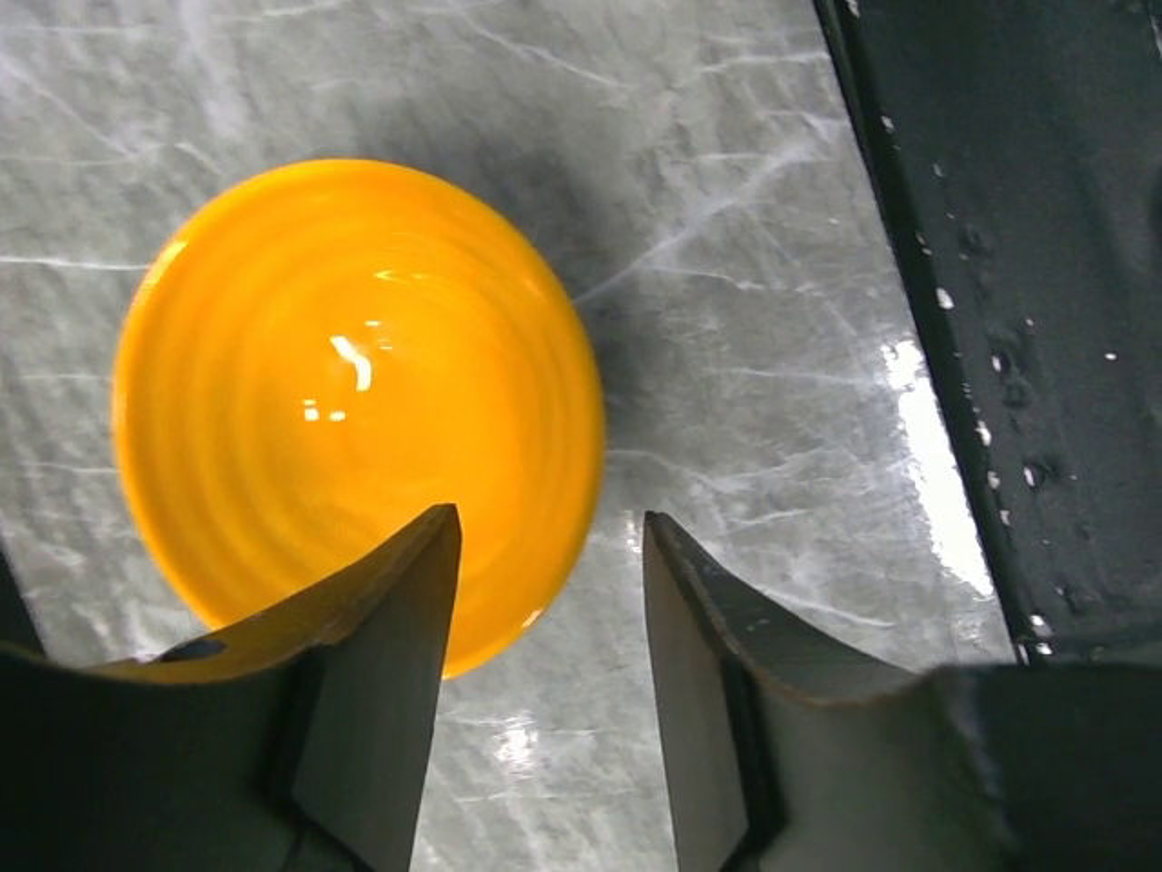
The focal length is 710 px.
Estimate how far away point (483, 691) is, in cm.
24.2
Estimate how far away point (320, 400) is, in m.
0.20
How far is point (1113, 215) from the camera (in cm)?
17.8
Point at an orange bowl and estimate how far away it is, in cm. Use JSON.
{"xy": [353, 353], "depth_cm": 20.3}
